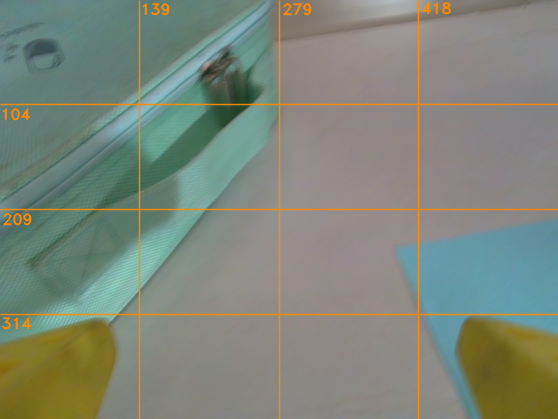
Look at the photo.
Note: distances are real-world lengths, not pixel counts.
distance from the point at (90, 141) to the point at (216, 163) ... 7 cm
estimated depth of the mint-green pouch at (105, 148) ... 13 cm
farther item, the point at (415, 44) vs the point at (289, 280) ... the point at (415, 44)
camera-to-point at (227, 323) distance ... 17 cm
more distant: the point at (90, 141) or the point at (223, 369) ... the point at (223, 369)
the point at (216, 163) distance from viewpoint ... 19 cm
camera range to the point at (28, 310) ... 14 cm
